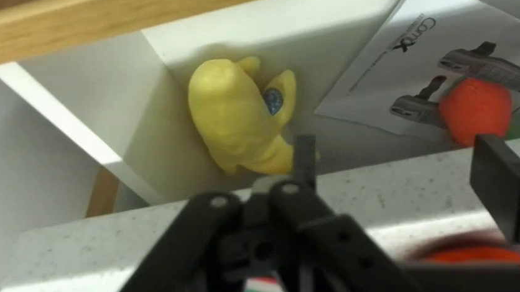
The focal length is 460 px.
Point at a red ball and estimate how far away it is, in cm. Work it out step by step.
Location: (476, 105)
Endpoints: (443, 119), (511, 101)
Span in pixels = √((511 − 443)² + (119 − 101)²) = 70 px
Actual span ≈ 5.1 cm
Distance from the camera = focal length × actual span ÷ span in pixels = 460 × 5.1 ÷ 70 = 33.5 cm
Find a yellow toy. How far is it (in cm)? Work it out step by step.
Location: (241, 114)
Endpoints: (240, 165), (242, 60)
Span in pixels = √((242 − 240)² + (165 − 60)²) = 105 px
Actual span ≈ 7.2 cm
Distance from the camera = focal length × actual span ÷ span in pixels = 460 × 7.2 ÷ 105 = 31.5 cm
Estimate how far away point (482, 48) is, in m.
0.324
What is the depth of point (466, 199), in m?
0.181
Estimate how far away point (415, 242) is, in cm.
18.8
